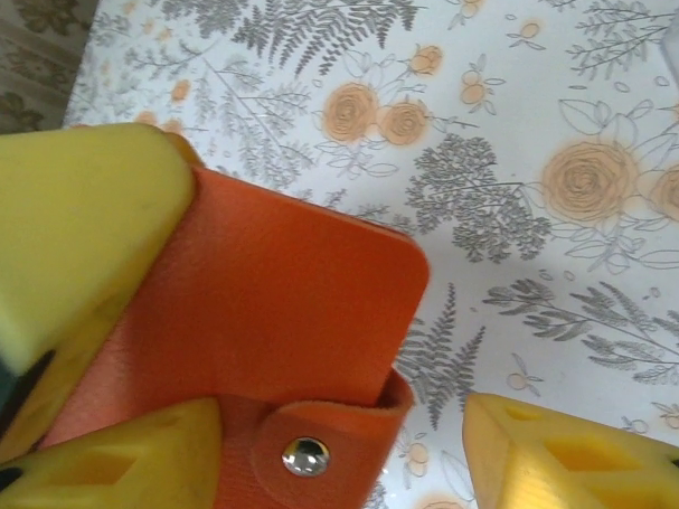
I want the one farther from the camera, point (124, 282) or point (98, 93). Point (98, 93).
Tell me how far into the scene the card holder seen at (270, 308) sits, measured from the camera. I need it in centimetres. Roughly 8.1 cm.
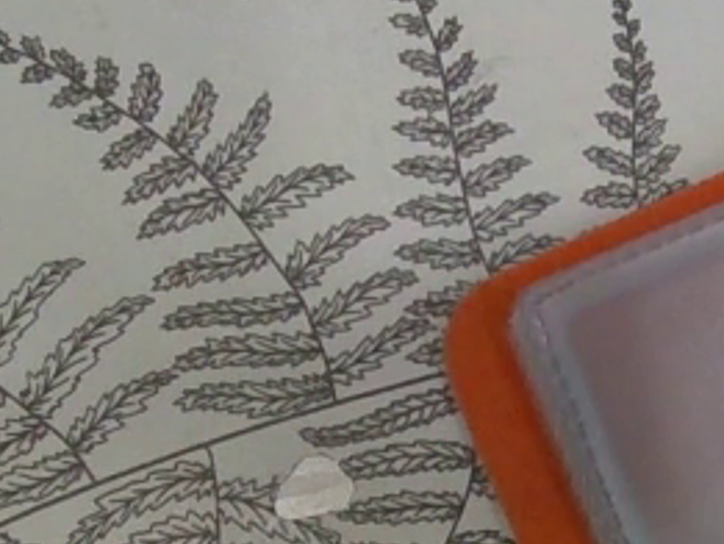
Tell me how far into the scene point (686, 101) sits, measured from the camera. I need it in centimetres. Roughly 10.7 cm.
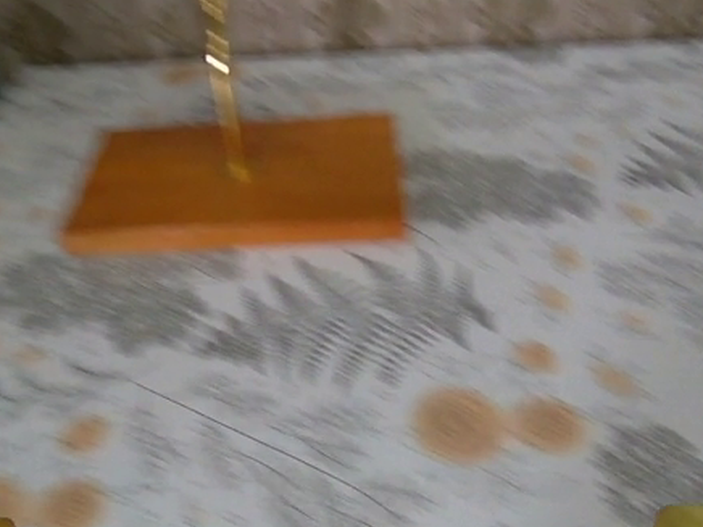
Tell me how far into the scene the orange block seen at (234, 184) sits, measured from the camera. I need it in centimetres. Roughly 40.2 cm.
